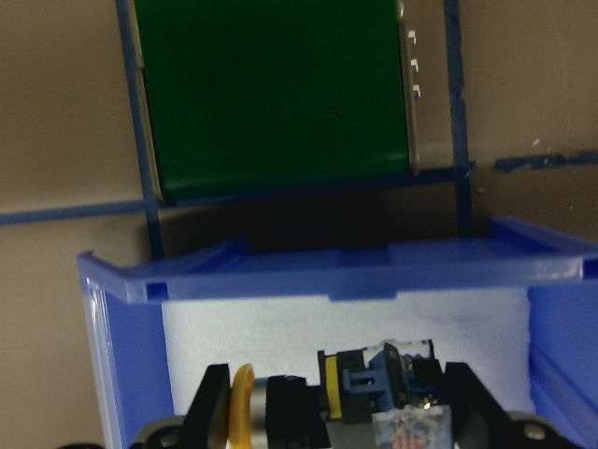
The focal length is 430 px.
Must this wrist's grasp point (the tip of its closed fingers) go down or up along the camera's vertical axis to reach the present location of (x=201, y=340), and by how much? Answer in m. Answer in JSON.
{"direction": "down", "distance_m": 0.027}

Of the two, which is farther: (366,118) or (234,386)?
(366,118)

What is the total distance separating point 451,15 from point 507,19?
0.122ft

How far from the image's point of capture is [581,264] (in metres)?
0.176

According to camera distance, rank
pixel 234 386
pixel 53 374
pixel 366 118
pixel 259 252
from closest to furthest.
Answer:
1. pixel 234 386
2. pixel 366 118
3. pixel 259 252
4. pixel 53 374

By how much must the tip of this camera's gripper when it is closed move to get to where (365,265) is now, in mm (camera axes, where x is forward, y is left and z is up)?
(33, -16, 40)

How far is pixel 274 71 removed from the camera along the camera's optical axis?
248 mm

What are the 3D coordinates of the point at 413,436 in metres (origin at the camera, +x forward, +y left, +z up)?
(0.130, -0.034, -0.063)

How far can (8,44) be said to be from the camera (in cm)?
34.6

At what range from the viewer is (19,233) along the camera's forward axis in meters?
0.365

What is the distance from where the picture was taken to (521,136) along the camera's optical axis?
0.302 metres

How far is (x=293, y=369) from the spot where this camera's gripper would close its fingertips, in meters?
0.161

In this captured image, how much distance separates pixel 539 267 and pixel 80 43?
352 mm

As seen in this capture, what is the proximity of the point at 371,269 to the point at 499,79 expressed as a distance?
0.636 ft

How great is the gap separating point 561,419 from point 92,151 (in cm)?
37.8

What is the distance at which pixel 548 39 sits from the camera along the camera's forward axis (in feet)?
0.957

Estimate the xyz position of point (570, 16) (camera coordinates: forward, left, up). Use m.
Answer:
(0.288, -0.180, 0.140)

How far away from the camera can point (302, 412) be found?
0.138 metres

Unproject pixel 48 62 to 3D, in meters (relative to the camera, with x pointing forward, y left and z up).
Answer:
(0.343, 0.201, 0.130)

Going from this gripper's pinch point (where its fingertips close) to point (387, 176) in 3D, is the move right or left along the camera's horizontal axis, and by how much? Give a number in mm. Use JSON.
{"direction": "right", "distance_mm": 37}

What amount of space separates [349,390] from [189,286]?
0.095 metres

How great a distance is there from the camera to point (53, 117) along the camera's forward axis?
13.71 inches

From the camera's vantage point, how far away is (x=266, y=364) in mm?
315

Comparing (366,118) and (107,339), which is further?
(107,339)

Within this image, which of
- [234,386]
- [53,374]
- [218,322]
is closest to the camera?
[234,386]

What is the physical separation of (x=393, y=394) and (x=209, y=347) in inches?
8.35

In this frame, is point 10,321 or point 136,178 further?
point 10,321
